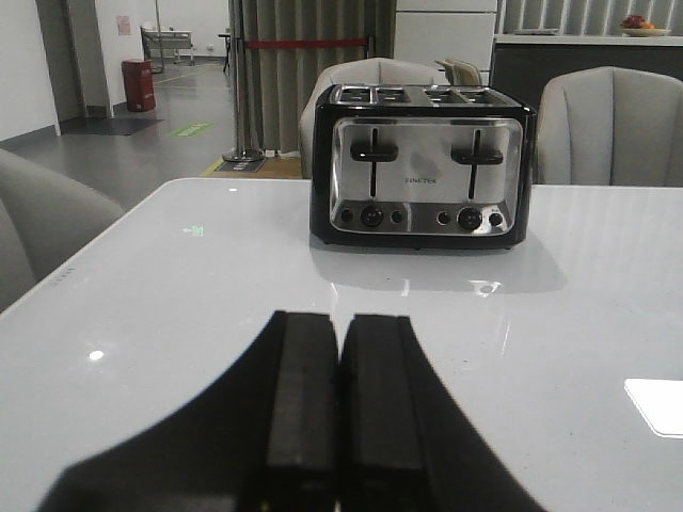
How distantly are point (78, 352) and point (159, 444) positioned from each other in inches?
16.89

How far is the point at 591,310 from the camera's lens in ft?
1.685

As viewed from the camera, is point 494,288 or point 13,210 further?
point 13,210

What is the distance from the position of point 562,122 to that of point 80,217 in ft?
3.564

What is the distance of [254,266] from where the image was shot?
59.9 centimetres

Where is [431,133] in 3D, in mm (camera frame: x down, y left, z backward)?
(-110, -100, -587)

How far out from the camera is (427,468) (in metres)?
0.071

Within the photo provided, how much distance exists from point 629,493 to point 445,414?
307 millimetres

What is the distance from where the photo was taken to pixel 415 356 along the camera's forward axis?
99mm

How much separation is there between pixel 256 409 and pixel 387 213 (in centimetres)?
54.4

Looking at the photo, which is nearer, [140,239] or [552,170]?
[140,239]

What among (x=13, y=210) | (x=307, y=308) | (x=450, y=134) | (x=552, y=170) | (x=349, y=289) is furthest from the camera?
(x=552, y=170)

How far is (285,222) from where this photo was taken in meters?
0.734

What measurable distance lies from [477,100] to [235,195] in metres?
0.404

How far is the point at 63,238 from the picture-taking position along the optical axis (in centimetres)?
69.0

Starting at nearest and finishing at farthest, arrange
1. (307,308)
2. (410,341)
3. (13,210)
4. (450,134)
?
1. (410,341)
2. (307,308)
3. (450,134)
4. (13,210)

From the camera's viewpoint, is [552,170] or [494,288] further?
[552,170]

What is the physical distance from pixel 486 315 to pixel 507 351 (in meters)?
0.061

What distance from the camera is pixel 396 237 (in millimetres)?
622

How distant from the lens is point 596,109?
1.326 meters

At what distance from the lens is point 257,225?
72.1 cm

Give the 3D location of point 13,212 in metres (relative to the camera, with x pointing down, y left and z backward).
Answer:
(-0.024, 0.404, -0.648)

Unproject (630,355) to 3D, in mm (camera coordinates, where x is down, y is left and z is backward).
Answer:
(104, -241, -442)
